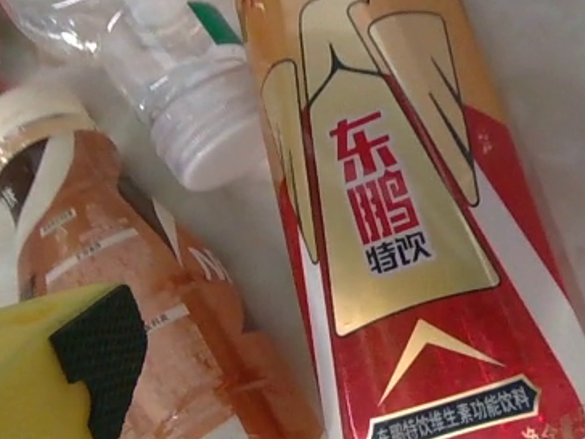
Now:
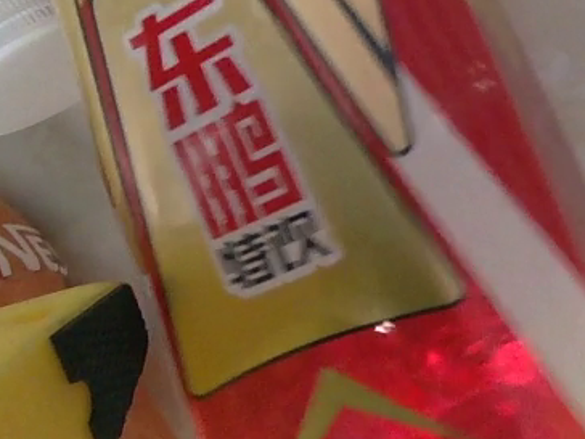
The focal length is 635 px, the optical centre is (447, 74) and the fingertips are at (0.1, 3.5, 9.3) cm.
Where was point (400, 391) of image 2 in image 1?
[461, 334]
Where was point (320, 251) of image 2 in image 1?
[425, 254]
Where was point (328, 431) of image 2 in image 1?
[418, 356]
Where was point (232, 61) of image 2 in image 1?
[387, 149]
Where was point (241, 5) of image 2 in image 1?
[396, 120]
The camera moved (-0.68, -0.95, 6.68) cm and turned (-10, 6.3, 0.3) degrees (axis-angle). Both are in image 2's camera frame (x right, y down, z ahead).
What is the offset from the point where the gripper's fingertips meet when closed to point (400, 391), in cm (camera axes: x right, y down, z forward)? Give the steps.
Match in image 1: (461, 334)
Lens distortion: small
Without the rotation = (461, 334) rotated by (10, -6.3, -0.3) degrees = (393, 213)
Parallax in y = 213 - 391 = -178 px
Pixels from centre = 213 - 74 = 139 px
Depth = (focal length * move down - pixels from centre * move ahead) / parallax = (635 * (-0.95) - 139 * 6.68) / (-178) = (-603.25 - 928.52) / (-178) = -1531.77 / (-178) = 8.6 cm
Right of the camera = (x - centre x) * depth / focal length = (400 - 447) * 8.6 / 635 = -0.6 cm
Down from the camera = (y - centre y) * depth / focal length = (391 - 74) * 8.6 / 635 = 4.3 cm
Offset = (right, down, depth) - fingertips = (-0.6, 4.3, 8.6) - (0.1, 3.5, 9.3) = (-0.7, 0.8, -0.7) cm
Would closing now pinch that exact spot? yes
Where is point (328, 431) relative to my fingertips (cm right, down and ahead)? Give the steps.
Match in image 1: (418, 356)
Lens distortion: small
Without the rotation = (418, 356) rotated by (10, -6.3, -0.3) degrees = (352, 234)
Parallax in y = 234 - 431 = -197 px
Pixels from centre = 234 - 74 = 160 px
Depth = (focal length * move down - pixels from centre * move ahead) / parallax = (635 * (-0.95) - 160 * 6.68) / (-197) = (-603.25 - 1068.8) / (-197) = -1672.05 / (-197) = 8.5 cm
Right of the camera = (x - centre x) * depth / focal length = (328 - 447) * 8.5 / 635 = -1.6 cm
Down from the camera = (y - centre y) * depth / focal length = (431 - 74) * 8.5 / 635 = 4.8 cm
Offset = (right, down, depth) - fingertips = (-1.6, 4.8, 8.5) - (0.1, 3.5, 9.3) = (-1.7, 1.3, -0.8) cm
Would closing now pinch that exact spot? yes
